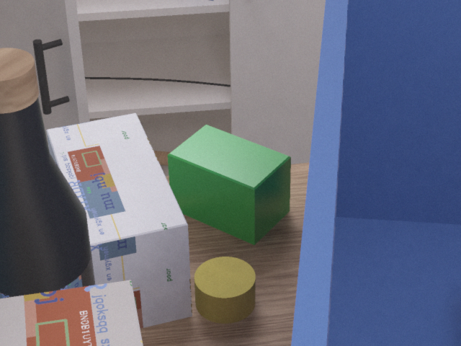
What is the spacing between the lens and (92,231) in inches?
24.45

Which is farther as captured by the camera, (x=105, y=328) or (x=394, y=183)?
(x=394, y=183)

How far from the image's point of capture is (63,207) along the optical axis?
51.3 cm

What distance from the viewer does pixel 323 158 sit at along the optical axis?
0.433 m

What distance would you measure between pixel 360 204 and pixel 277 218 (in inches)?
2.34

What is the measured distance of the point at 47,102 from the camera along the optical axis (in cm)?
130.6

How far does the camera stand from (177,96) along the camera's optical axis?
1.744 metres

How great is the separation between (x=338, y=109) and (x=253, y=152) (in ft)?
0.889

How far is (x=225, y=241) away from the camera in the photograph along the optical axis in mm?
732

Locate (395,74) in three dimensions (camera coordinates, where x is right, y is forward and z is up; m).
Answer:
(0.106, 0.672, 0.063)

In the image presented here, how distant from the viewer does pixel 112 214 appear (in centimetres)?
63.4

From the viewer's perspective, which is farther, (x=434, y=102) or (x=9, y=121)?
(x=434, y=102)

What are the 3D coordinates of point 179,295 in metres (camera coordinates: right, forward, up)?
(-0.032, 0.657, -0.077)

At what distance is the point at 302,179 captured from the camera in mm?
789

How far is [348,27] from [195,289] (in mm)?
192

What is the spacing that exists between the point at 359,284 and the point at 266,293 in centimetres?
6.1

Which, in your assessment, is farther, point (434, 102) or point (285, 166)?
point (285, 166)

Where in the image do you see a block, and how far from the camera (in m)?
(230, 183), 0.708 m
